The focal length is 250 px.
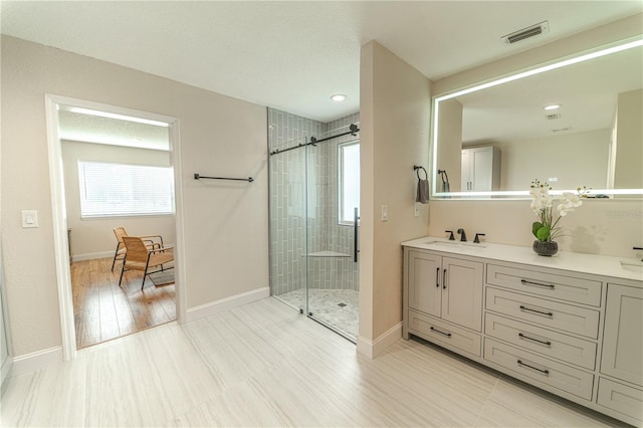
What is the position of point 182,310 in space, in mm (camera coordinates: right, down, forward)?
(-1399, 975, 2531)

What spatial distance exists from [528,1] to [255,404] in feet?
9.60

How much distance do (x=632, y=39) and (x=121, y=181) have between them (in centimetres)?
761

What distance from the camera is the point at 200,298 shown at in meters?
2.66

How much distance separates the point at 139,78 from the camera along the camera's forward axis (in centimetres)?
224

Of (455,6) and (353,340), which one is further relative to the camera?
(353,340)

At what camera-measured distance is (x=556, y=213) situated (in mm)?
1903

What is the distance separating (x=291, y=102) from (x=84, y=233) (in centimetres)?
546

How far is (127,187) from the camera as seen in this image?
5695 mm

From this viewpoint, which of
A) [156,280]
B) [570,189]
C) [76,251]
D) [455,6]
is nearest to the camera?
[455,6]

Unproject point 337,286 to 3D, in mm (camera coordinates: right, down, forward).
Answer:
(206, 963, 3328)

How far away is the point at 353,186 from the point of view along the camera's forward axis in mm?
2988

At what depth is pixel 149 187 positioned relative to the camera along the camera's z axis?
601 centimetres

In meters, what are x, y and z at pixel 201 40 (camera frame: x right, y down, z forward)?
(-0.87, -1.26, 1.83)

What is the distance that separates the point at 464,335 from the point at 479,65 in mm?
2245

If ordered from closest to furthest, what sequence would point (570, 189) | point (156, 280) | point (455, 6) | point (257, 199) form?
point (455, 6), point (570, 189), point (257, 199), point (156, 280)

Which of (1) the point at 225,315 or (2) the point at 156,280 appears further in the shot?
(2) the point at 156,280

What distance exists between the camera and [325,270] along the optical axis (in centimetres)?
324

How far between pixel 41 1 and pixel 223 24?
38.9 inches

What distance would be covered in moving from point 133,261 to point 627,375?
5.08m

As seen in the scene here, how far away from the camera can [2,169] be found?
1724mm

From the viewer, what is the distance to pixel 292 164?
124 inches

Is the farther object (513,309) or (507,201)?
(507,201)
